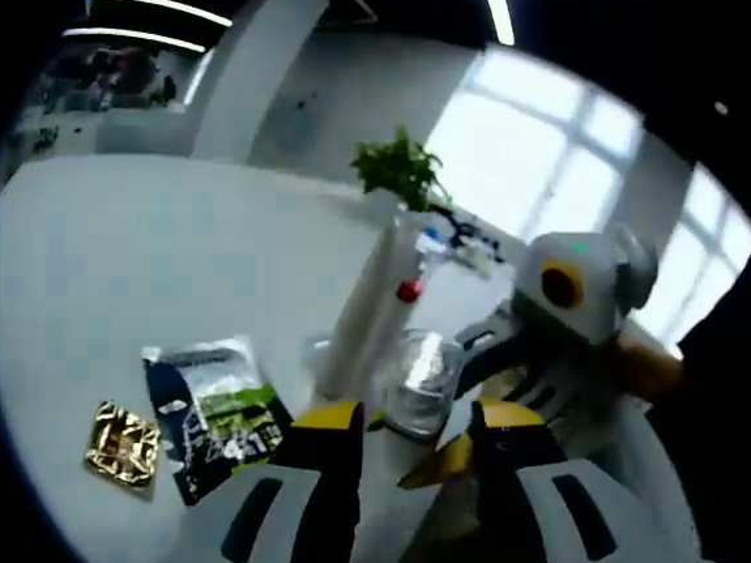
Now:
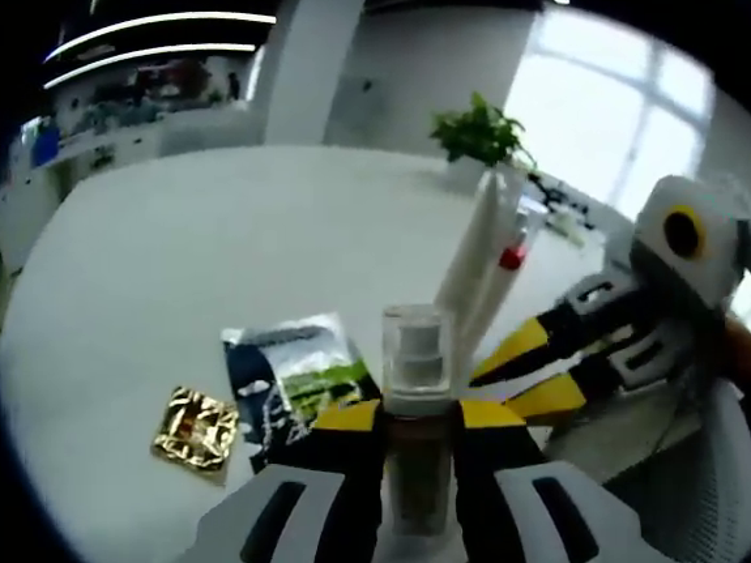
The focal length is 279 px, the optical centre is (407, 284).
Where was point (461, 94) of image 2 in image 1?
[388, 124]
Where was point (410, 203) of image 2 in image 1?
[323, 231]
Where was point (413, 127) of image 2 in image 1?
[336, 153]
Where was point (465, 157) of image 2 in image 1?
[381, 189]
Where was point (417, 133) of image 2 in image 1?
[339, 160]
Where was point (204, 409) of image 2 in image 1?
[128, 425]
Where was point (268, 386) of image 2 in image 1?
[186, 405]
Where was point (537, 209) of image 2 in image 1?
[435, 248]
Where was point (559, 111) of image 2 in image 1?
[482, 148]
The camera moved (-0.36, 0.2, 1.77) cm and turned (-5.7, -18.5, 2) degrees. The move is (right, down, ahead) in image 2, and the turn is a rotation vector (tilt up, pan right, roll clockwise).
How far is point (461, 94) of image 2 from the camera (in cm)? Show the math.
In image 1: (388, 124)
Lens distortion: too large to triangulate
Depth by eye ~ 203.3 cm
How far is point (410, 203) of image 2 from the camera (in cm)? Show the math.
In image 1: (323, 231)
Lens distortion: small
Without the rotation = (323, 231) rotated by (5.7, 18.5, -2) degrees = (412, 206)
Disparity in y = 206 - 203 = 3 px, too small to triangulate
Depth by eye ~ 64.2 cm
